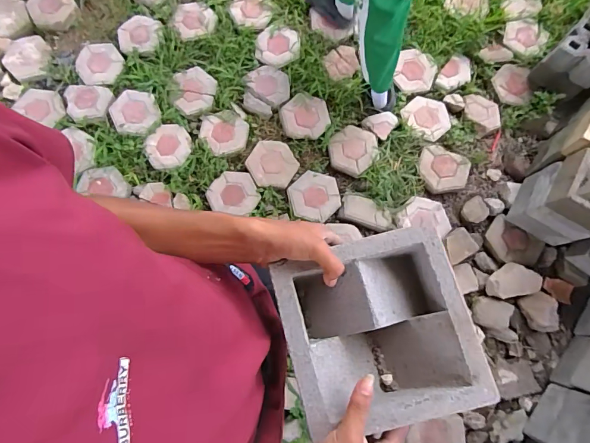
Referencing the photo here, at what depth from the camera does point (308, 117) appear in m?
1.564

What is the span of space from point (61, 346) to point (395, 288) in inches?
14.50

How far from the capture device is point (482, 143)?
1.663 meters

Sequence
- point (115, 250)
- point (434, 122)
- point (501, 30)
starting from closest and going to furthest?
point (115, 250) → point (434, 122) → point (501, 30)

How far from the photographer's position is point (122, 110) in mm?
1511

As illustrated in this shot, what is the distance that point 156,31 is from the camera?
1.585 m

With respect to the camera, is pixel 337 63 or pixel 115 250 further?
pixel 337 63

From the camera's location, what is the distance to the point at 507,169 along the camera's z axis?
5.258 ft

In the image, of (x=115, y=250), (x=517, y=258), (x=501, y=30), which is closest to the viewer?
(x=115, y=250)

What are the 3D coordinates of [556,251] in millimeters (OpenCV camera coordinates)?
(1019, 116, 1531)

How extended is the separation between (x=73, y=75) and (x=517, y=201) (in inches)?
75.26

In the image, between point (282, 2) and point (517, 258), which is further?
point (282, 2)

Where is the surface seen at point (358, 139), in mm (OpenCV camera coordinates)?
(262, -348, 1576)

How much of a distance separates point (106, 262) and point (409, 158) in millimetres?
1516

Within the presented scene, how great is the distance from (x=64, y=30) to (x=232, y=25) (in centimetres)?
76.0

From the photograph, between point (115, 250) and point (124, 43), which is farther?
point (124, 43)

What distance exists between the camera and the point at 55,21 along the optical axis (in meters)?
1.567

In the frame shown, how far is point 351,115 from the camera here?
5.364 feet

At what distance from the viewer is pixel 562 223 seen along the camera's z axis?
135.5 centimetres

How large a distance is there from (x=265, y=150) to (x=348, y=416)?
1.270 m

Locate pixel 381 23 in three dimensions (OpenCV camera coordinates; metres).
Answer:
(0.287, -0.667, 1.258)

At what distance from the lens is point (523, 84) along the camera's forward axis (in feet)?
5.690

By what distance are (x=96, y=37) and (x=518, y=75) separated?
1922 millimetres
